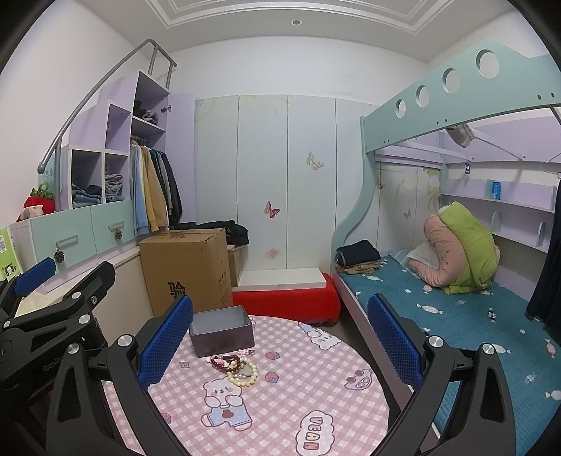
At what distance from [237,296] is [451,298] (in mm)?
1451

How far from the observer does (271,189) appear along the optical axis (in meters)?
1.69

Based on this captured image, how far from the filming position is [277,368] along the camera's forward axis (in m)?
0.39

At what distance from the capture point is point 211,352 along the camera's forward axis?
1.392ft

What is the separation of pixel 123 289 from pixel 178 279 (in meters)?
0.32

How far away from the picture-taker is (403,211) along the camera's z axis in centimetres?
174.7

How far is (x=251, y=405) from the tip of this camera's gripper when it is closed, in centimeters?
31.9

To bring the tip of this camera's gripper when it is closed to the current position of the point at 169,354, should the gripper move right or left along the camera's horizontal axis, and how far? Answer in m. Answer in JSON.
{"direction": "left", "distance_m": 0.053}

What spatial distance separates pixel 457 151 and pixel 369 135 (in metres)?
0.95

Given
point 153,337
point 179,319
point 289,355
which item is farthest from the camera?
point 289,355

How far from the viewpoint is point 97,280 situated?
98 millimetres

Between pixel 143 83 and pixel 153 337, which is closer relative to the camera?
pixel 153 337

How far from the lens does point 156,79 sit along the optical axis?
4.529 feet

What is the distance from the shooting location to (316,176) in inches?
66.14

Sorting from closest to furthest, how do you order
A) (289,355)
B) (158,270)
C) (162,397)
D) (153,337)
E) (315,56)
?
(153,337)
(162,397)
(289,355)
(158,270)
(315,56)

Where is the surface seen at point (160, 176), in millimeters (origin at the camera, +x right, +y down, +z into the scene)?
(-842, -409, 1300)

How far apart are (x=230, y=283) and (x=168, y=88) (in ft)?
5.76

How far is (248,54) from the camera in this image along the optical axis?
1434 mm

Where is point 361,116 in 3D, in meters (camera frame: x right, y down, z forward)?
(0.691, -1.025, 1.580)

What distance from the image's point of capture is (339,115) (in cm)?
157.9

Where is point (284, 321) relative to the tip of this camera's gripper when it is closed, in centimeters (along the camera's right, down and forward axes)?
(0.6, 20.3, 44.1)

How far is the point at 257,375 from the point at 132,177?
1.30 m

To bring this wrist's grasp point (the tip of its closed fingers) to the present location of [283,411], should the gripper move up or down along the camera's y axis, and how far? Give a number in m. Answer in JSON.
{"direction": "down", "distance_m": 0.267}

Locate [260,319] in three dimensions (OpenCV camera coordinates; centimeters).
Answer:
(-6.0, 23.8, 58.2)

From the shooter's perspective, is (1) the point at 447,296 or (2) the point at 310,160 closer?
(1) the point at 447,296

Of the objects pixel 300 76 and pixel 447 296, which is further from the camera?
pixel 300 76

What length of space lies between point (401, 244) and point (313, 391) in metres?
1.84
